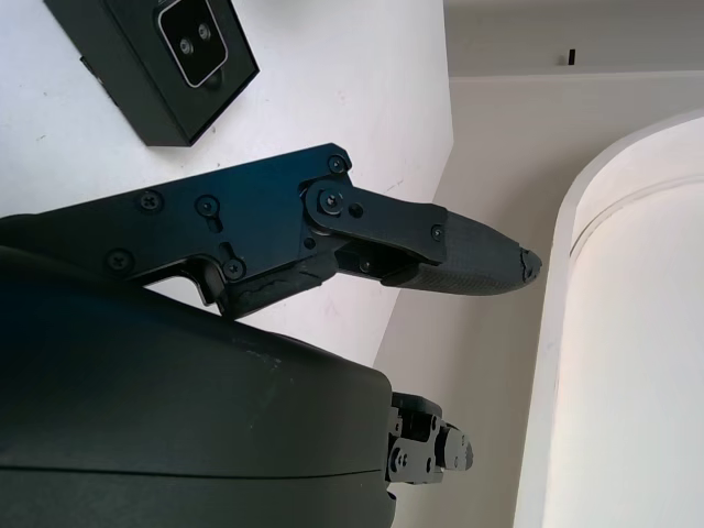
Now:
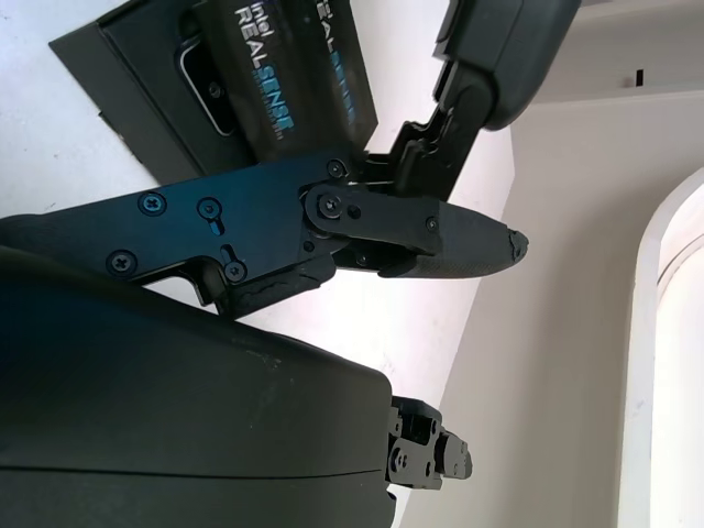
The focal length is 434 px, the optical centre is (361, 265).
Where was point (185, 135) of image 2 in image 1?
[161, 83]
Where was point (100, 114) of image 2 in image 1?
[82, 59]
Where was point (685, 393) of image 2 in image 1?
[590, 339]
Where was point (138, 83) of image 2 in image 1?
[122, 33]
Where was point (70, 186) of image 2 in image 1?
[56, 123]
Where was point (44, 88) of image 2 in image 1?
[32, 31]
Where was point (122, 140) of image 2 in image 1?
[101, 84]
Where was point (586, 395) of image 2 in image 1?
[509, 342]
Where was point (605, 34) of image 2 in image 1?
[544, 14]
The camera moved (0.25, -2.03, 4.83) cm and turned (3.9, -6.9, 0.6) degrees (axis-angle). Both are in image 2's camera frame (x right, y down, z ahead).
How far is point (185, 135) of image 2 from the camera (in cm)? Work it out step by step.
Same point in image 1: (161, 83)
Lens distortion: small
With the camera's turn undone = (161, 83) rotated by (-3.9, 6.9, -0.6) degrees = (224, 126)
Disparity in x = 224 - 185 = 39 px
Pixels from centre = 224 - 361 = -137 px
Depth = (focal length × move right - pixels from centre × move ahead) / disparity = (434 × 0.25 - (-137) × 4.83) / 39 = (108.5 - (-661.71)) / 39 = 770.21 / 39 = 19.7 cm
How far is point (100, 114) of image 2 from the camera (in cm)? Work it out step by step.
Same point in image 1: (82, 59)
Lens distortion: small
With the camera's turn undone = (82, 59) rotated by (-3.9, 6.9, -0.6) degrees = (156, 108)
Disparity in x = 156 - 100 = 56 px
Pixels from centre = 156 - 361 = -205 px
Depth = (focal length × move right - pixels from centre × move ahead) / disparity = (434 × 0.25 - (-205) × 4.83) / 56 = (108.5 - (-990.15)) / 56 = 1098.65 / 56 = 19.6 cm
